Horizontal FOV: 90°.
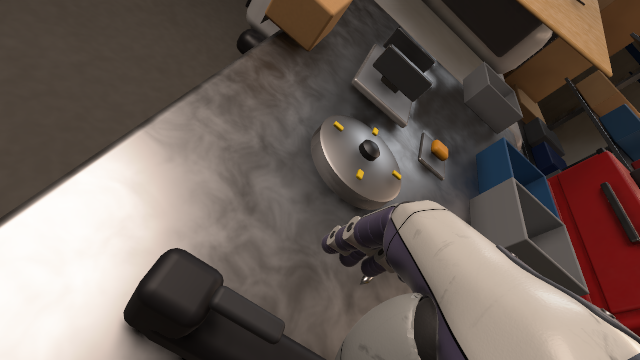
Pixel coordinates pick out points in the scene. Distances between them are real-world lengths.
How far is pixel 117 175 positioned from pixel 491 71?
4.394 ft

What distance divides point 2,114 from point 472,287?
149.5 cm

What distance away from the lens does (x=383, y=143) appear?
1.961 feet

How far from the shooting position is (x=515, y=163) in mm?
913

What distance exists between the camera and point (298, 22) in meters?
0.598

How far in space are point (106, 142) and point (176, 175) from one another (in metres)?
1.079

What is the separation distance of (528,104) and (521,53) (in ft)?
5.979

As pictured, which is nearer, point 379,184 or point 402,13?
point 379,184

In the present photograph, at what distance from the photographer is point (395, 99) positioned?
756 mm

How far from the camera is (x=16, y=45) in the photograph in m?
1.215

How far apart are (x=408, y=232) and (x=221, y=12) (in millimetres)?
2370

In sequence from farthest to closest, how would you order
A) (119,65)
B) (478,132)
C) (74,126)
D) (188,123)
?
(119,65), (74,126), (478,132), (188,123)

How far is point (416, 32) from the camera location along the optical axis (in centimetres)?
159.7

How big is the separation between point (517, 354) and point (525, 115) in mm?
4138

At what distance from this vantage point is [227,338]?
26.3cm

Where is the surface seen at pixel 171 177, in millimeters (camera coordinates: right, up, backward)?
(-167, 3, -361)

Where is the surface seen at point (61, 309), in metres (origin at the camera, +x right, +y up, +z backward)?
(-0.202, -0.101, -0.250)

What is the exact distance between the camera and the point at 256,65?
0.561 m

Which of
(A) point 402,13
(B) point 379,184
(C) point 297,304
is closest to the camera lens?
(C) point 297,304

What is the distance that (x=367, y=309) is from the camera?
1.380 ft

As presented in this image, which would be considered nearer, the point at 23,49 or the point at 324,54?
the point at 324,54

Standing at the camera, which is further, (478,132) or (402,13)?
(402,13)

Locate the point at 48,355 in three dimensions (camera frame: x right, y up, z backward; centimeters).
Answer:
(-19.8, -12.8, -23.3)
